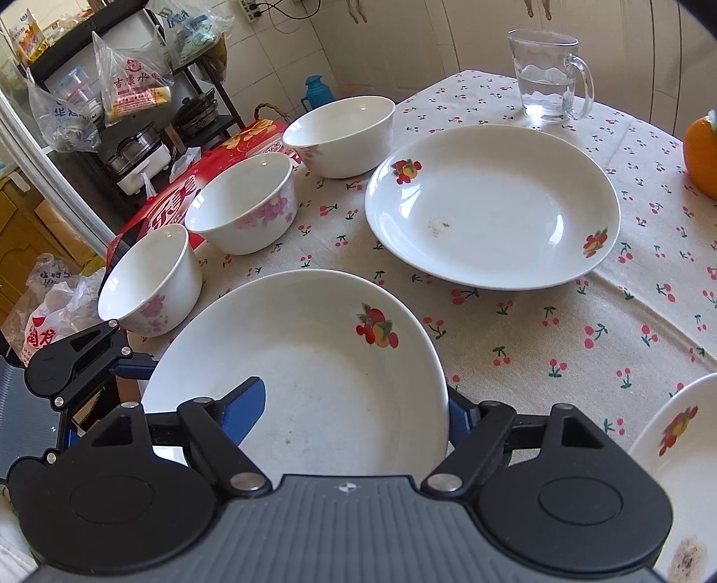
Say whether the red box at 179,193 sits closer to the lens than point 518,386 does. No.
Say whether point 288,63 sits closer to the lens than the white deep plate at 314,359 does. No.
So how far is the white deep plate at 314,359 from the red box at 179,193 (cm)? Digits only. 51.5
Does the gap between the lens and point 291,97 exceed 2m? No.
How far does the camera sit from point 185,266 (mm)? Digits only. 241
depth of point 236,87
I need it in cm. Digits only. 131.9
